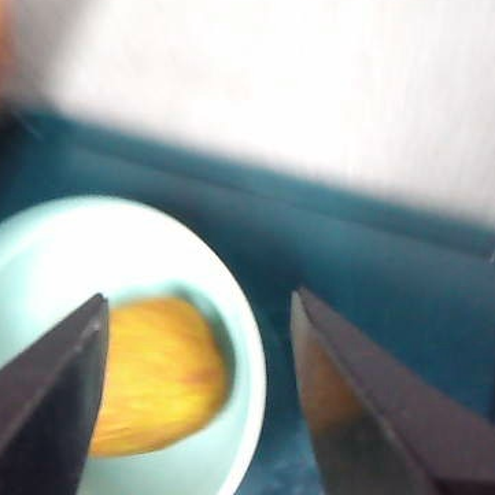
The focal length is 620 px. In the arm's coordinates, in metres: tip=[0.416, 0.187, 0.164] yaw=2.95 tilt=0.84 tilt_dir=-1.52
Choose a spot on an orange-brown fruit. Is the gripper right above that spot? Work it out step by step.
Orange-brown fruit: at (155, 372)
Spot straight below the gripper: (267, 370)
Error right in the picture ≈ -0.040 m
Error up in the picture ≈ 0.000 m
Picture right, in the arm's axes = (cos(yaw), sin(yaw)) = (cos(2.95), sin(2.95)) = (-0.982, 0.190)
Picture up, in the arm's axes = (-sin(yaw), cos(yaw)) = (-0.190, -0.982)
Move = error right × picture right + error up × picture up = -0.040 × (-0.982, 0.190) + 0.000 × (-0.190, -0.982) = (0.039, -0.008) m
Goal = tip + move = (0.416, 0.187) + (0.039, -0.008) = (0.455, 0.179) m
Distance to move = √(0.039² + (-0.008)²) = 0.040 m
Lined up (within 0.02 m)? 0.040 ≥ 0.02, so no
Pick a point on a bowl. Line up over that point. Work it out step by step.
Bowl: at (23, 302)
Spot straight below the gripper: (267, 370)
Error right in the picture ≈ -0.099 m
Error up in the picture ≈ 0.030 m
Picture right, in the arm's axes = (cos(yaw), sin(yaw)) = (cos(2.95), sin(2.95)) = (-0.982, 0.190)
Picture up, in the arm's axes = (-sin(yaw), cos(yaw)) = (-0.190, -0.982)
Move = error right × picture right + error up × picture up = -0.099 × (-0.982, 0.190) + 0.030 × (-0.190, -0.982) = (0.092, -0.048) m
Goal = tip + move = (0.416, 0.187) + (0.092, -0.048) = (0.508, 0.139) m
Distance to move = √(0.092² + (-0.048)²) = 0.104 m
Lined up before the move (within 0.02 m)? 0.104 ≥ 0.02, so no
